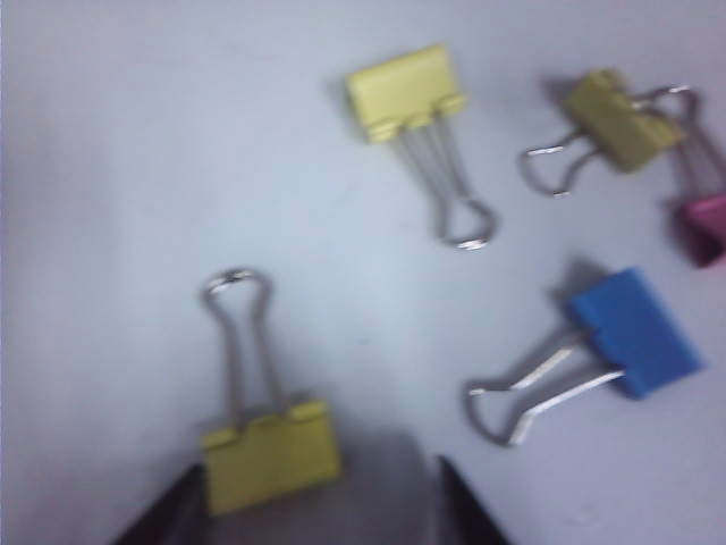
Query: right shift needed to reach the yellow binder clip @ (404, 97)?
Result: Yep
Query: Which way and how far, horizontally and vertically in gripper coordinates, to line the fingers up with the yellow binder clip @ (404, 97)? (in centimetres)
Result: Right: 1.6 cm, then up: 5.8 cm
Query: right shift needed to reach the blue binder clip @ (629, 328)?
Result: Yep
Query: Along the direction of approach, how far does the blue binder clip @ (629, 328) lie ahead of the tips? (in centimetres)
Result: ~2.4 cm
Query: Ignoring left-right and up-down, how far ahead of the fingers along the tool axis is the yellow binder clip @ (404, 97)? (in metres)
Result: ~0.054 m
